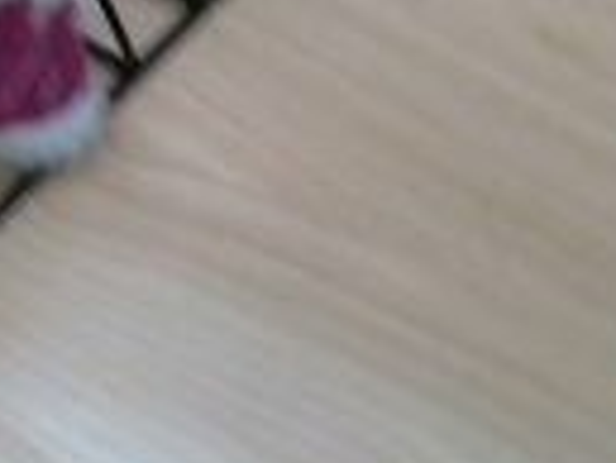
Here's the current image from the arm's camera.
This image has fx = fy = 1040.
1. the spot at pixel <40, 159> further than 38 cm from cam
no
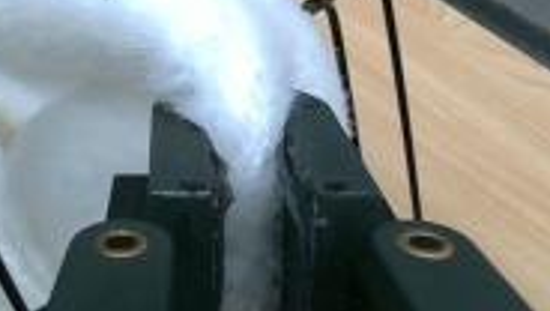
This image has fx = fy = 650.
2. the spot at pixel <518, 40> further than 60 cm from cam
yes
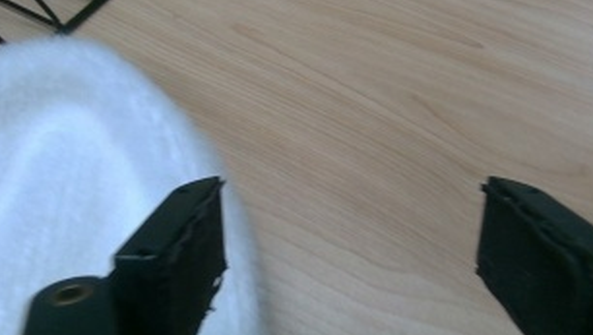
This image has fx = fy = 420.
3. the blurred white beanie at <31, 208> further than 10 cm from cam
yes
